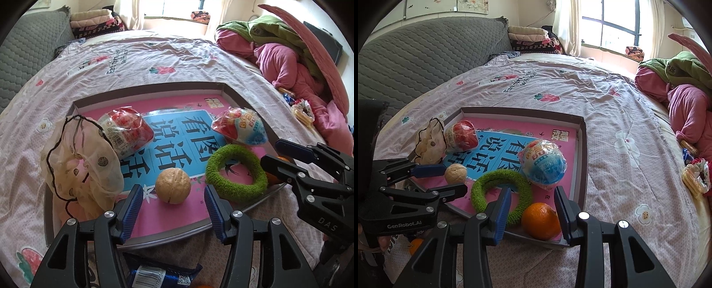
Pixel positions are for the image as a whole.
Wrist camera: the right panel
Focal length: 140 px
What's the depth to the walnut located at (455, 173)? 159 mm
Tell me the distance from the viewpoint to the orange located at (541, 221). 108 mm
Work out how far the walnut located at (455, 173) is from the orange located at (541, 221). 126 mm
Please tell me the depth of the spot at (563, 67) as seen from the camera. 643 mm
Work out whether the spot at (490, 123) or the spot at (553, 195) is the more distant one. the spot at (490, 123)
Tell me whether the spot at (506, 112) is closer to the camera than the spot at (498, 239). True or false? false
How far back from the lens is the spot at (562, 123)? 265 mm
